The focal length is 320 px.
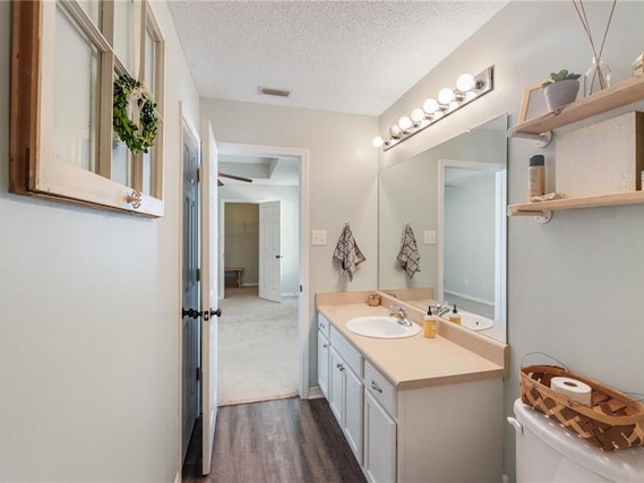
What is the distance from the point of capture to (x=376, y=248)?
279cm

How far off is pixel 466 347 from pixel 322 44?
5.99 feet

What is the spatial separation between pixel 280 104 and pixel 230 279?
242 inches

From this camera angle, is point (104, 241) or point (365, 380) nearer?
point (104, 241)

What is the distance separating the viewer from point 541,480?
1.05m

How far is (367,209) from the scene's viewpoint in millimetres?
2792

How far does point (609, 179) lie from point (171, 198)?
5.76ft

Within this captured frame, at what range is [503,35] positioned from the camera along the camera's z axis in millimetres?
1527

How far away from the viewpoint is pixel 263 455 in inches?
78.8

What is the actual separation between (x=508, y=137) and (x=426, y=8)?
0.73m

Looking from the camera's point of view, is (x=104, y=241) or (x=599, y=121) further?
(x=599, y=121)

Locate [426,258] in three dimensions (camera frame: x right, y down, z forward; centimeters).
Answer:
(73, 12, 224)

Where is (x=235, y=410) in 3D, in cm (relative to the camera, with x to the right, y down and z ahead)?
(-67, 131, 250)

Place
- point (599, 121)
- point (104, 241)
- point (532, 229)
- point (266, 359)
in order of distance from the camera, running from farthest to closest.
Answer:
point (266, 359)
point (532, 229)
point (599, 121)
point (104, 241)

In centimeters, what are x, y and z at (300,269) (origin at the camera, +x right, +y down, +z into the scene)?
(-18, 24, 268)

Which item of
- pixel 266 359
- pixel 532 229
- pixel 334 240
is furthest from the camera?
pixel 266 359

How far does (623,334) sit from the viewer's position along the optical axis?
3.41ft

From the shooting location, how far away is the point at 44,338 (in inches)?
22.8

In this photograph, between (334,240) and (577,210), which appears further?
(334,240)

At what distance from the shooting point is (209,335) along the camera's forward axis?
1912 millimetres

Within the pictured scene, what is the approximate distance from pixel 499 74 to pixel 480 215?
0.69 meters

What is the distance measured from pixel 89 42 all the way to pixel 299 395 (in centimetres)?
266

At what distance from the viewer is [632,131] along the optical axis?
0.99m
